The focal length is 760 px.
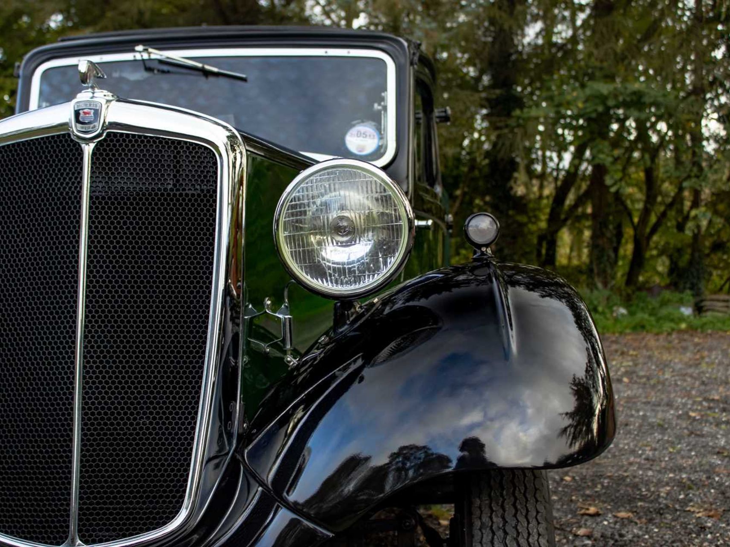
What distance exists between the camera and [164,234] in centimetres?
175

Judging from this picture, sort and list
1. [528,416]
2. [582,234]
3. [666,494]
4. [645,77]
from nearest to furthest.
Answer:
[528,416], [666,494], [645,77], [582,234]

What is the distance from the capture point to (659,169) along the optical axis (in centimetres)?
1389

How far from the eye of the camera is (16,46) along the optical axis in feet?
40.5

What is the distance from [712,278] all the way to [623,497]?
42.6ft

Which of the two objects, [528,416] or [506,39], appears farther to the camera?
[506,39]

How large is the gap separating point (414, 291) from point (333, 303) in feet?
1.81

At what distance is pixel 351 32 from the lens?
3.17m

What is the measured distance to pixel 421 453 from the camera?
1.61 metres

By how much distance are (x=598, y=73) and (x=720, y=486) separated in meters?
8.68

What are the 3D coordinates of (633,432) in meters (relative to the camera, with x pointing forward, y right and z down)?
(5.25, 1.84, 1.09)

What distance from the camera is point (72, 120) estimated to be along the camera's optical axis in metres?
1.75

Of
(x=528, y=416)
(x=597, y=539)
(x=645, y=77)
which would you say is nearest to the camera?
(x=528, y=416)

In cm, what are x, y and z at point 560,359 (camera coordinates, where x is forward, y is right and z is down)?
(173, 44, 19)

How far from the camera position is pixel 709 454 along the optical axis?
4.59 meters

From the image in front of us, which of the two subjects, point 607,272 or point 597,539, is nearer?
point 597,539

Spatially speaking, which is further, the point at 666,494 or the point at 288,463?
the point at 666,494

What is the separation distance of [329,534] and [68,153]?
41.5 inches

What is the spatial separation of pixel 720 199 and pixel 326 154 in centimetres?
1212

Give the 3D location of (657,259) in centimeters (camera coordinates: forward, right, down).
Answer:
(1742, 663, -32)

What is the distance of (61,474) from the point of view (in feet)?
5.73

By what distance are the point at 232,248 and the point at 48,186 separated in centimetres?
45

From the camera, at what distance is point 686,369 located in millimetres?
8085
